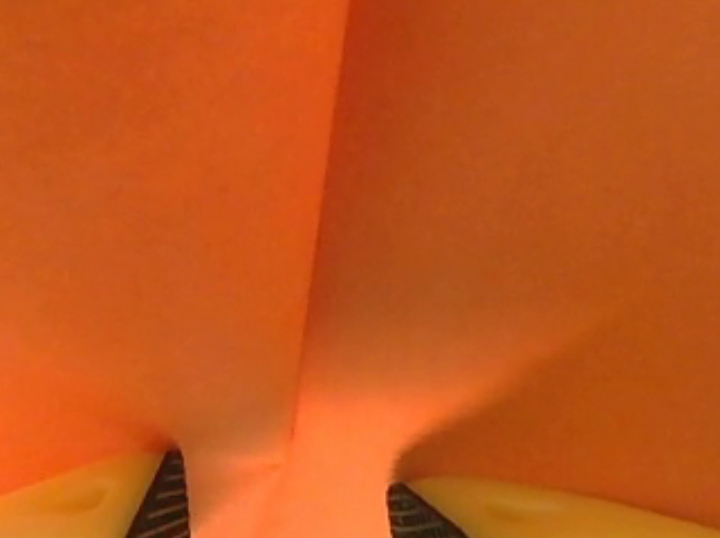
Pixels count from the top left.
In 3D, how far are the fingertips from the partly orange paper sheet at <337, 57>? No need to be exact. 5 cm
